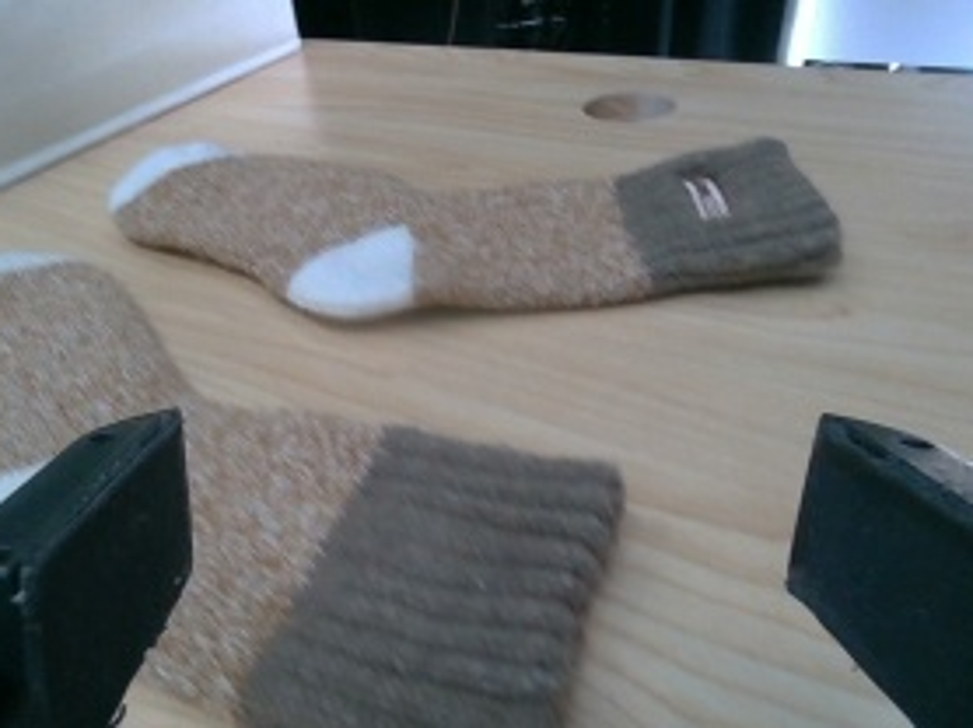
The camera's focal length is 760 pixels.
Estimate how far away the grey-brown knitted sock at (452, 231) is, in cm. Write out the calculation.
Actual size ≈ 28.8 cm
Endpoints: (124, 233), (838, 229)
Size in pixels = √((838 - 124)² + (233 - 229)²) = 714 px
Depth = focal length × actual size / size in pixels = 760 × 28.8 / 714 = 30.7 cm
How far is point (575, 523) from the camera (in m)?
0.166
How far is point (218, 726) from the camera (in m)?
0.162
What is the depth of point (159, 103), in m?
0.501
